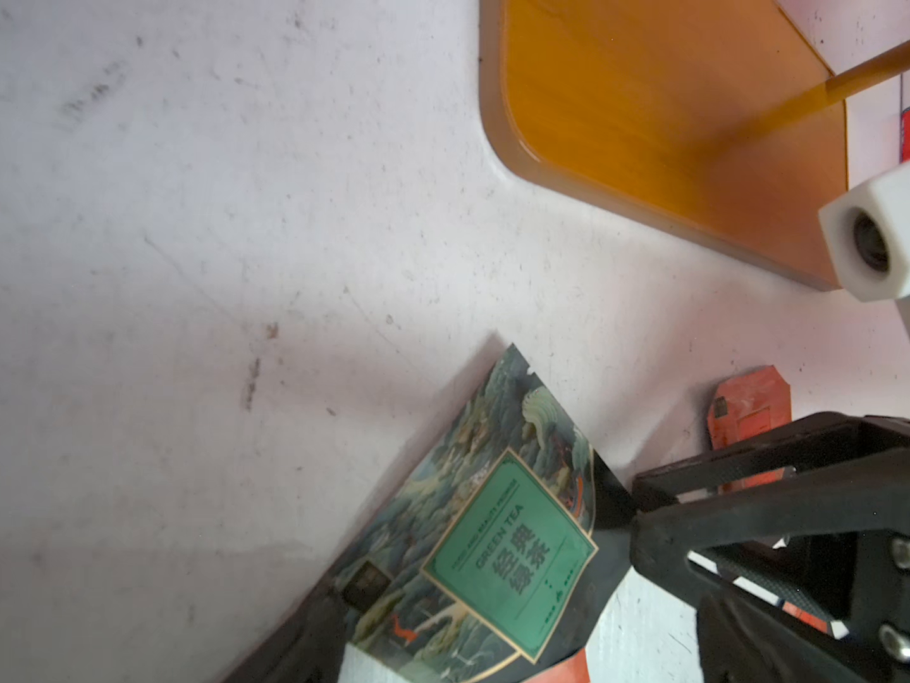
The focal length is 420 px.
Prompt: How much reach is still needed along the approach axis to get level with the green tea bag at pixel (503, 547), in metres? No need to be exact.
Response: around 0.02 m

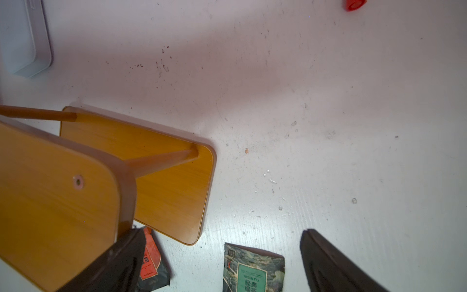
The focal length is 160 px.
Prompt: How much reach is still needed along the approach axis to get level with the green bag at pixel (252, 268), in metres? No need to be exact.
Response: around 0.06 m

